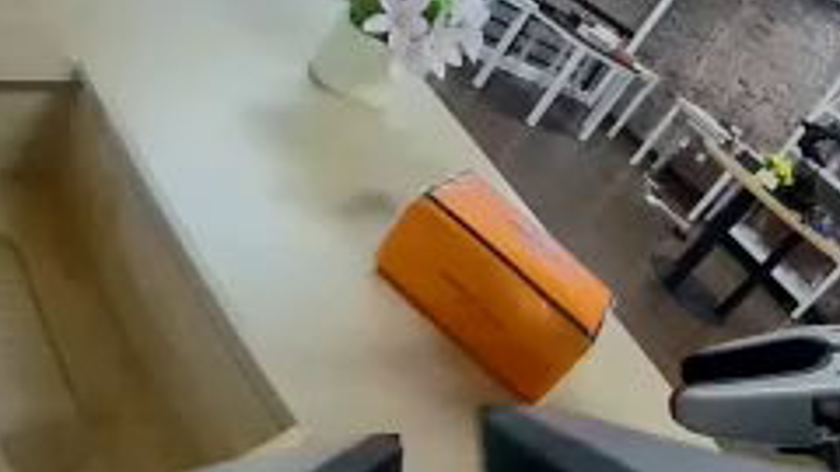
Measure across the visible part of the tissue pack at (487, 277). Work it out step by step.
True size ≈ 15.5 cm
Edge pixels: (408, 204), (580, 362)
Apparent size = √((580 - 408)² + (362 - 204)²) = 234 px
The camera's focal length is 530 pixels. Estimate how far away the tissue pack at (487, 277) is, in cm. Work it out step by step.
Distance from the camera = focal length · true size / apparent size = 530 · 15.5 / 234 = 35.1 cm
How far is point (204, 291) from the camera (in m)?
0.18
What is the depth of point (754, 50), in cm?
418.2
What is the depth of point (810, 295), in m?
3.56
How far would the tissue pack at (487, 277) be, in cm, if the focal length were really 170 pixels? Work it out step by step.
Distance from the camera = focal length · true size / apparent size = 170 · 15.5 / 234 = 11.3 cm
